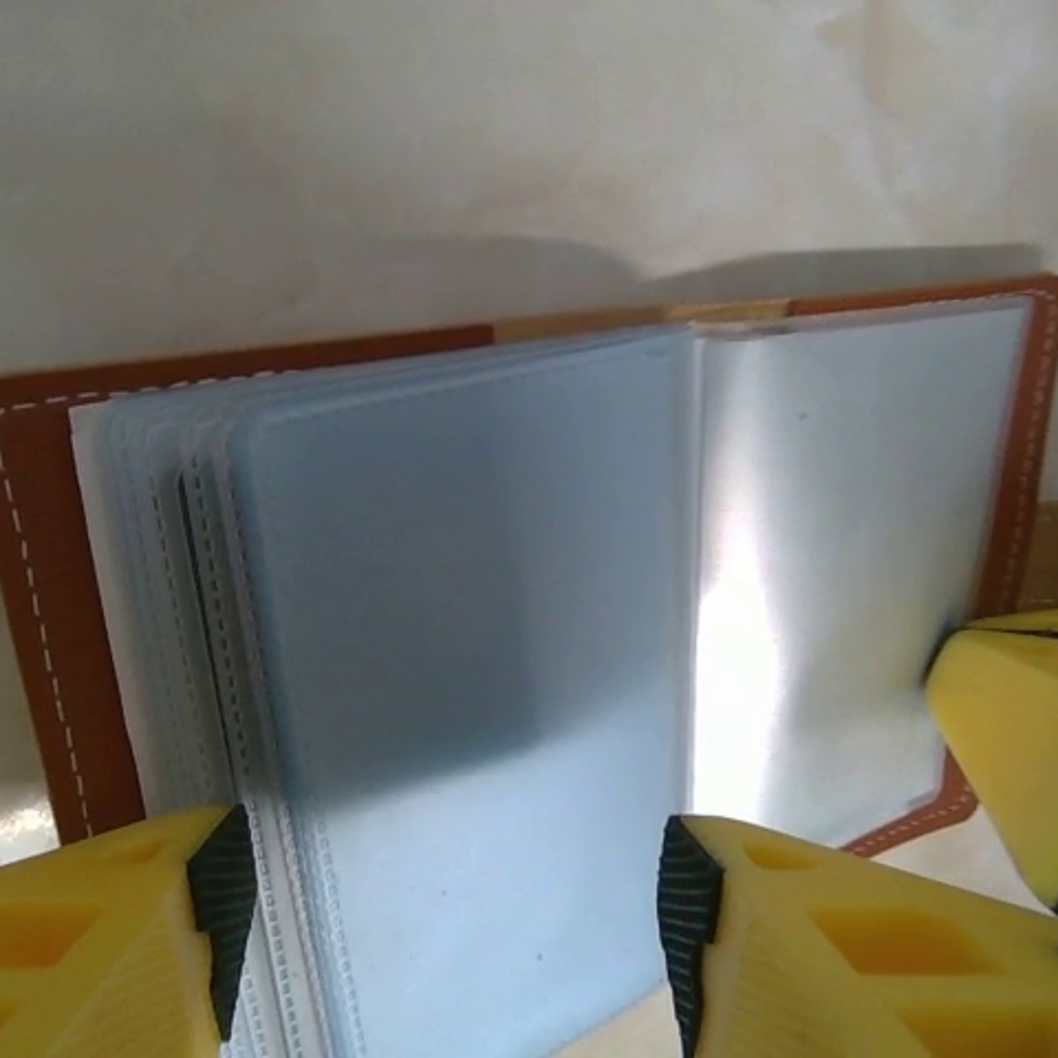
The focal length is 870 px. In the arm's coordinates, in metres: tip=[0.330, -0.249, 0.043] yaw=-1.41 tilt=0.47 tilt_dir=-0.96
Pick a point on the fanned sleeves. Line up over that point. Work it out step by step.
Fanned sleeves: pixel (466, 662)
Spot straight below the gripper: (427, 811)
Error right in the picture ~ 0.005 m
Error up in the picture ~ 0.018 m
Picture right, in the arm's axes = (cos(yaw), sin(yaw)) = (cos(-1.41), sin(-1.41)) = (0.160, -0.987)
Picture up, in the arm's axes = (-sin(yaw), cos(yaw)) = (0.987, 0.160)
Move = error right * picture right + error up * picture up = 0.005 * (0.160, -0.987) + 0.018 * (0.987, 0.160) = (0.019, -0.002) m
Target = tip + move = (0.330, -0.249) + (0.019, -0.002) = (0.349, -0.251) m
Distance to move = sqrt(0.019**2 + (-0.002)**2) = 0.019 m
Lined up to begin with (within 0.02 m)? 0.019 < 0.02, so yes
